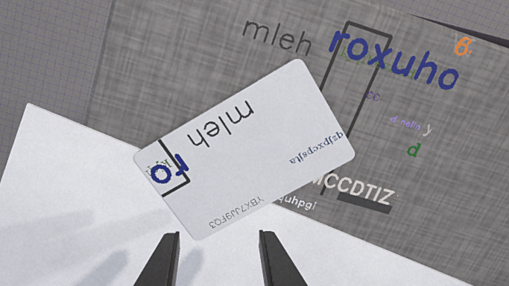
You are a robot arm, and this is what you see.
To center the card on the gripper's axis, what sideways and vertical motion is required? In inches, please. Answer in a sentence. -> In the wrist camera view, aligning the jaws with the card takes a move of 0.5 in to the right and 0.7 in up.
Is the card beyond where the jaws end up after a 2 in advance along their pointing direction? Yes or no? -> No.
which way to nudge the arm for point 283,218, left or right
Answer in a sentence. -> For alignment with point 283,218, the direction of travel is right.
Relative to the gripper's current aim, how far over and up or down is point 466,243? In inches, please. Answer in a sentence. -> The sideways and vertical offset from the gripper's axis to point 466,243 is 4.8 in to the right and 1.3 in down.
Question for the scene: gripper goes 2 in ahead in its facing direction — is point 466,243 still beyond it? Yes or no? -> No.
